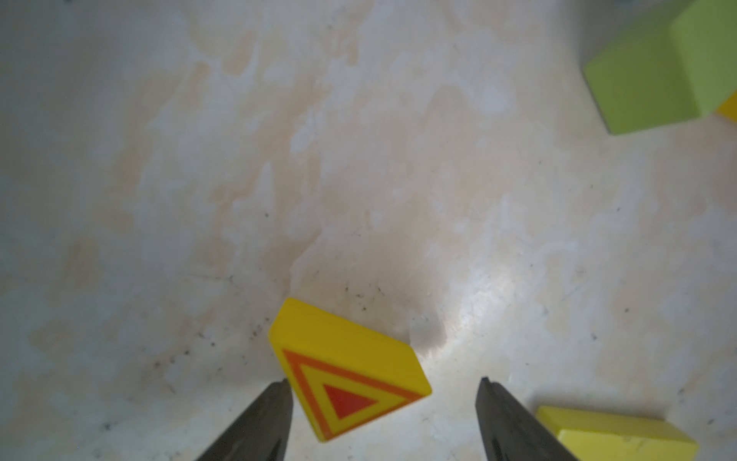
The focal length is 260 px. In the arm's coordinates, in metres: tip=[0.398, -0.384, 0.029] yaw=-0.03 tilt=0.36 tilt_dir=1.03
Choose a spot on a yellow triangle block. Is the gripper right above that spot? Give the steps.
Yellow triangle block: pixel (346, 370)
Going straight down, the gripper lands at: (373, 373)
Error right in the picture: about -0.013 m
Error up in the picture: about 0.020 m
Picture right, in the arm's axes = (cos(yaw), sin(yaw)) = (cos(-0.03), sin(-0.03)) = (1.000, -0.030)
Picture up, in the arm's axes = (-sin(yaw), cos(yaw)) = (0.030, 1.000)
Move = error right * picture right + error up * picture up = -0.013 * (1.000, -0.030) + 0.020 * (0.030, 1.000) = (-0.012, 0.020) m
New position = tip + move = (0.398, -0.384) + (-0.012, 0.020) = (0.386, -0.364) m
Length of the move = sqrt((-0.012)^2 + 0.020^2) = 0.023 m
Lined up (within 0.02 m)? 0.023 >= 0.02, so no
